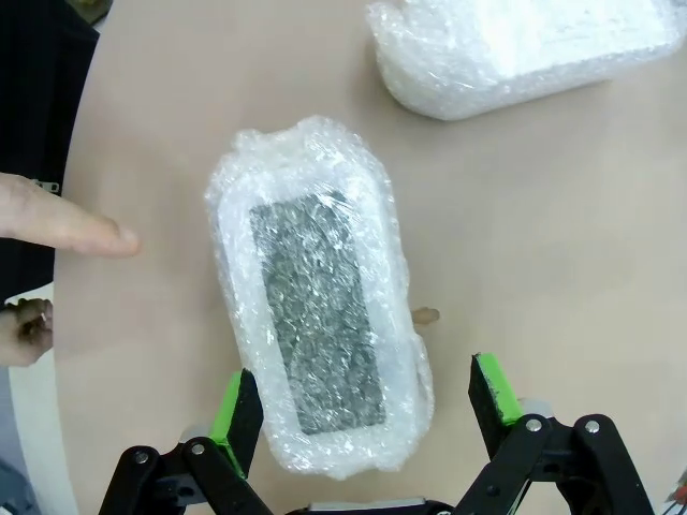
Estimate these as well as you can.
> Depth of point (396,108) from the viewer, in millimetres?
197 mm
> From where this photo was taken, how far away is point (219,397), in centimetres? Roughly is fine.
23 cm
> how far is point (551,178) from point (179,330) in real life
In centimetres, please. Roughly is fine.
24 cm
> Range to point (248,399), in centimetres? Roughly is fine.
12 cm
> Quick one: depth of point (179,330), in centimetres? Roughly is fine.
22 cm
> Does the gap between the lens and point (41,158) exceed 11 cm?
yes
